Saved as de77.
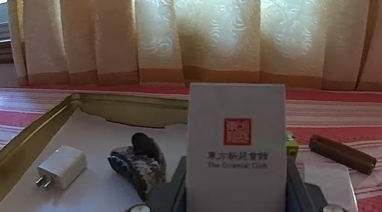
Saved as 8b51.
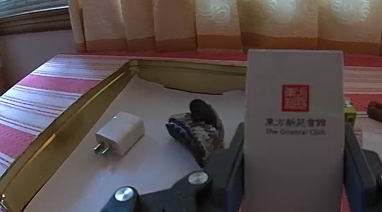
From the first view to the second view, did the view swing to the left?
yes
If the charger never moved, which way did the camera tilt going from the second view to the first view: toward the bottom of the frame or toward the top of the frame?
toward the top of the frame
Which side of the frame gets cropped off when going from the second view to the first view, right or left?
left
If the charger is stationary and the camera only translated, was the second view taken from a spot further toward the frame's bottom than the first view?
yes
